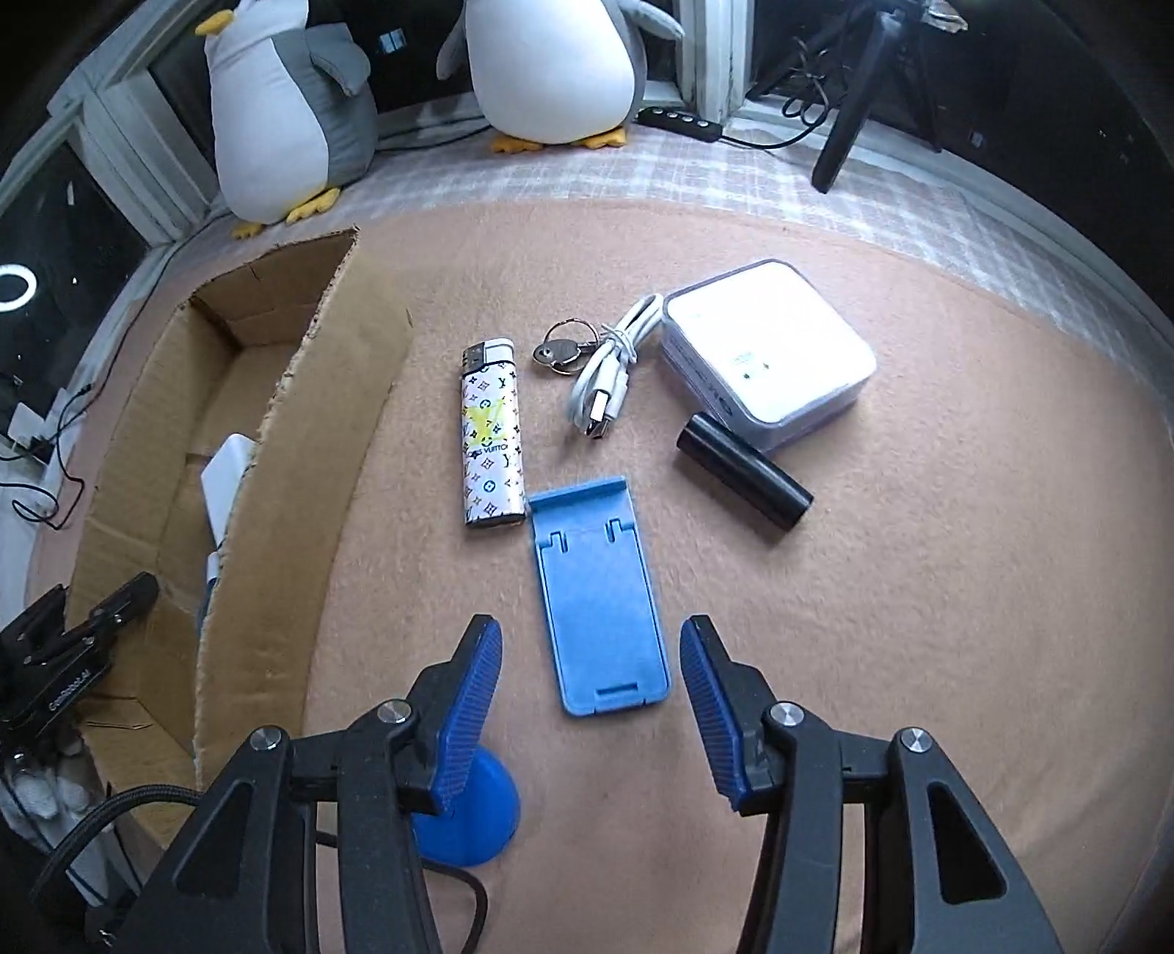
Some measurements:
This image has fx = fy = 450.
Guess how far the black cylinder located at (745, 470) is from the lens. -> 5.8in or so.
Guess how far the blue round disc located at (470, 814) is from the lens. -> 4.7in or so.
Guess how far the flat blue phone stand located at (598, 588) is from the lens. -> 5.9in or so.
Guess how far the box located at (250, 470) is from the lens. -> 4.3in or so.
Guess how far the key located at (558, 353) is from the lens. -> 7.2in or so.
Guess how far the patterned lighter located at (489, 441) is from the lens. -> 6.5in or so.
